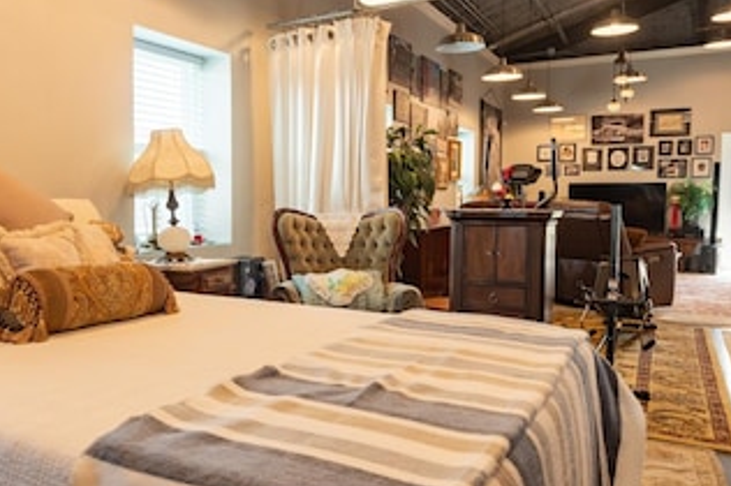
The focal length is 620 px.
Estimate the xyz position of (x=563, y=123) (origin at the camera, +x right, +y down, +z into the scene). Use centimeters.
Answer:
(308, -197, 1094)

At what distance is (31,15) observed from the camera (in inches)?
99.8

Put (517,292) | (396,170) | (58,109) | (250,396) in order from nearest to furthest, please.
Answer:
(250,396)
(58,109)
(517,292)
(396,170)

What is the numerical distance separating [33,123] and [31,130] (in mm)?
35

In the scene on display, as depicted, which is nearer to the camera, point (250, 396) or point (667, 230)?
point (250, 396)

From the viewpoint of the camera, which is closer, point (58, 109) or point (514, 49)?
point (58, 109)

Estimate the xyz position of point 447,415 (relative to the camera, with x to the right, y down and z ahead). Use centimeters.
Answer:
(13, 30, 115)

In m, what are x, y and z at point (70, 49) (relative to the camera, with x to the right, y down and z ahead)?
(-1.43, -0.94, 2.75)

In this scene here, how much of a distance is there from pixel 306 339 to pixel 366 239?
226 cm

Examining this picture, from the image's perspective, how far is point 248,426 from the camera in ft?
3.36

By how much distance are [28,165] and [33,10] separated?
71 cm

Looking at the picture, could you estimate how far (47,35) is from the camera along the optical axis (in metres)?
2.62

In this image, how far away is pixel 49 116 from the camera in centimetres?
266

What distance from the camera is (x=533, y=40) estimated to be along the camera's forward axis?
34.0 feet

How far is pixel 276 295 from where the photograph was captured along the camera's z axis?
133 inches

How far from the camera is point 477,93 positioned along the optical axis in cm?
993

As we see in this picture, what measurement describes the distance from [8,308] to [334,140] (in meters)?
2.78

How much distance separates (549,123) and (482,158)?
164cm

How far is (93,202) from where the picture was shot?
9.64 ft

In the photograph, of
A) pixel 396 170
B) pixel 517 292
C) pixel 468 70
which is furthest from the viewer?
pixel 468 70

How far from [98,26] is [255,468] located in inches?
108

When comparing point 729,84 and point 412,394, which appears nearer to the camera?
point 412,394

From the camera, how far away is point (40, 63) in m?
2.59
